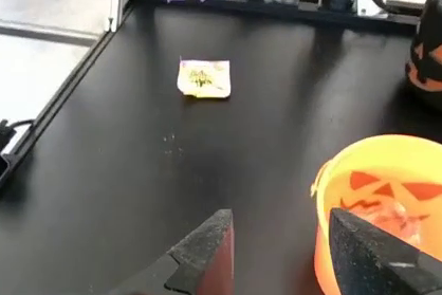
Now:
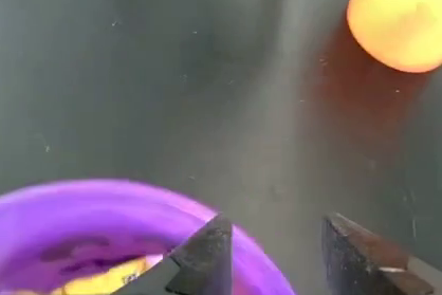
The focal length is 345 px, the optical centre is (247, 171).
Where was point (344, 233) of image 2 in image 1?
on the gripper
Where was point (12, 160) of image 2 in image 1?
out of view
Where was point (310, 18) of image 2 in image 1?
[273, 264]
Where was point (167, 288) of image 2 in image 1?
on the gripper
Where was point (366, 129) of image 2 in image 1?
out of view
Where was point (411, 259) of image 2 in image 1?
on the gripper
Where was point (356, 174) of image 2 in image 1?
out of view
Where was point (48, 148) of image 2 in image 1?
out of view
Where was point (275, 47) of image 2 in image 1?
out of view
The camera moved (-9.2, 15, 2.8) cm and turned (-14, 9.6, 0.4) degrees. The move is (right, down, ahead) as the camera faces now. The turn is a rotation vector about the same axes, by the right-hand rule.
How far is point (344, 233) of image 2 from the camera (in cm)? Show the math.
Match in image 1: it moves with the camera, so can't triangulate
Depth ≈ 8.8 cm
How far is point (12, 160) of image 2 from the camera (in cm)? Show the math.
Match in image 1: out of view, so can't triangulate
Depth ≈ 22.8 cm
